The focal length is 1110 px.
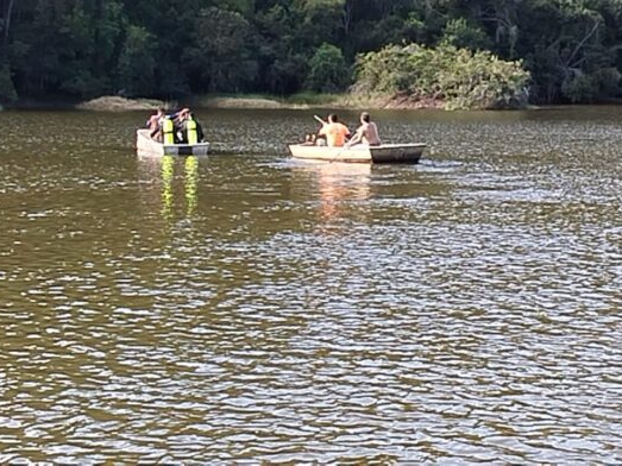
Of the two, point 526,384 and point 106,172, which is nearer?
point 526,384

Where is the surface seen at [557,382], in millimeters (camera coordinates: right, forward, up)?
(2724, 12346, -1652)

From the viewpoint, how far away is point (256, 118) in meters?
72.4

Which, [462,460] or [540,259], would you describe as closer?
[462,460]

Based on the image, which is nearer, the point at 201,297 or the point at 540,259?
the point at 201,297

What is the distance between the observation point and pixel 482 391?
39.4ft

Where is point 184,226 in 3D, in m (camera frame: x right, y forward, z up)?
(-2.63, 23.16, 0.14)

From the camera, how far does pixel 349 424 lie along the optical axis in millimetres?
10908

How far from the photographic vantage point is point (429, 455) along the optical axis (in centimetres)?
1012

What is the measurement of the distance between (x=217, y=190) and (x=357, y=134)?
9.43 m

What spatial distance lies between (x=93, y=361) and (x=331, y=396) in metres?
3.02

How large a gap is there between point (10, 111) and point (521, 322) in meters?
69.4

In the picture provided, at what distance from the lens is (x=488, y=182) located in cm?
3233

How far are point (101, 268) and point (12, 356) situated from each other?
5.41 metres

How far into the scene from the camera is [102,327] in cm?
1454

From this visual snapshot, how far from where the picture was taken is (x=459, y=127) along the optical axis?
62.5 meters

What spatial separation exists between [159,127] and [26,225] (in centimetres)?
1998

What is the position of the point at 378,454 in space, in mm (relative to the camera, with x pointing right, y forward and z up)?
(617, 10131, -2021)

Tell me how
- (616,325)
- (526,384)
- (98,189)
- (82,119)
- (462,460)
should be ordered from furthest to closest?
(82,119) → (98,189) → (616,325) → (526,384) → (462,460)

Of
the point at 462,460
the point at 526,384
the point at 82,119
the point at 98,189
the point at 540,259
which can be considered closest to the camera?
the point at 462,460

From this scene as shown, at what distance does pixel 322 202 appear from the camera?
2720cm

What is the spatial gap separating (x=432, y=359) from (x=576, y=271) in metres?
6.14

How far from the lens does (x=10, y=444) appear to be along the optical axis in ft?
33.8
